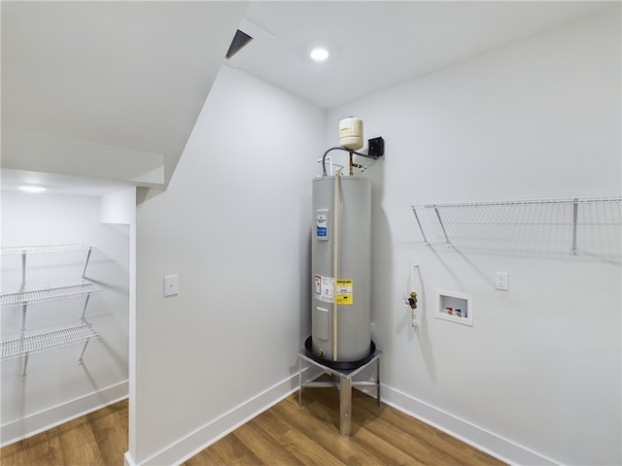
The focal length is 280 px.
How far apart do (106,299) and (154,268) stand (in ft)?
3.09

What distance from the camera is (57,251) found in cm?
189

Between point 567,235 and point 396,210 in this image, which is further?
point 396,210

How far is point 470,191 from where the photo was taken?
180 centimetres

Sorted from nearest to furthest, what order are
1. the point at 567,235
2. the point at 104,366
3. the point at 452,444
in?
1. the point at 567,235
2. the point at 452,444
3. the point at 104,366

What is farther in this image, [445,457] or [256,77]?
[256,77]

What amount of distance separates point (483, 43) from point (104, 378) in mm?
3437

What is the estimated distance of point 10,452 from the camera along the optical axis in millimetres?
1651

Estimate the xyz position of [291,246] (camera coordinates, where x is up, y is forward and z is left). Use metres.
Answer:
(-0.11, 2.29, 0.16)

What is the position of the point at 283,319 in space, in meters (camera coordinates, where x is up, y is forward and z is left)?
(-0.70, 2.25, 0.22)

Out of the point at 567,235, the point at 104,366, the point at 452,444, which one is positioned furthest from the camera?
the point at 104,366

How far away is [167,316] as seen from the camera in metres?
1.60

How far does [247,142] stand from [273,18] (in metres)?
0.75

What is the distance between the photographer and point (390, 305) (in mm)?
2195

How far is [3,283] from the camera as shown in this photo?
170 centimetres

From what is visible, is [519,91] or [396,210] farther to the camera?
[396,210]

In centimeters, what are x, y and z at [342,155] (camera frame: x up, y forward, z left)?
(67, 244, -28)

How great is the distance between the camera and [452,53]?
68.6 inches

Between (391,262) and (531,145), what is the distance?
3.72 ft

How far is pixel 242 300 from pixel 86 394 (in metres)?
1.34

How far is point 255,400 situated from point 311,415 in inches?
16.8

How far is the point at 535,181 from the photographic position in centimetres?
158

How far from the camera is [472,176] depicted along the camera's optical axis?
179 centimetres
